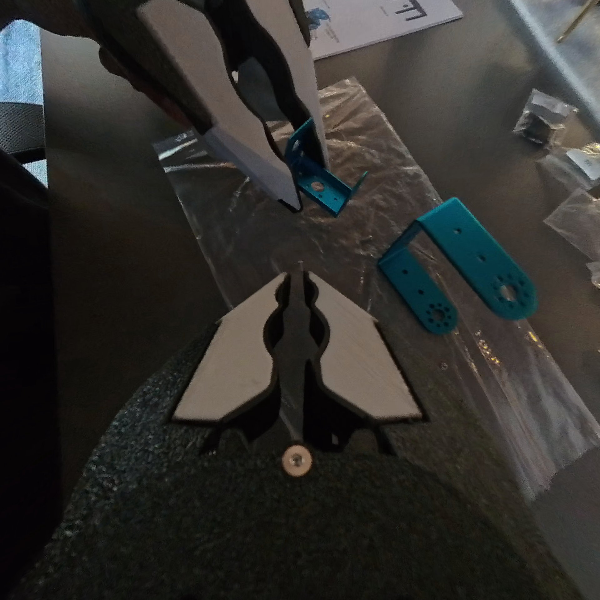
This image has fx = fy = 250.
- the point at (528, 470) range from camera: 14.9 cm
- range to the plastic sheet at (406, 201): 18.8 cm
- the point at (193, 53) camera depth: 10.3 cm
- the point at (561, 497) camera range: 14.6 cm
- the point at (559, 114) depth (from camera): 21.1 cm
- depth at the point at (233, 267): 16.8 cm
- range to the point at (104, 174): 17.8 cm
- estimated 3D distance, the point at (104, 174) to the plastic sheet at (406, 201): 21.8 cm
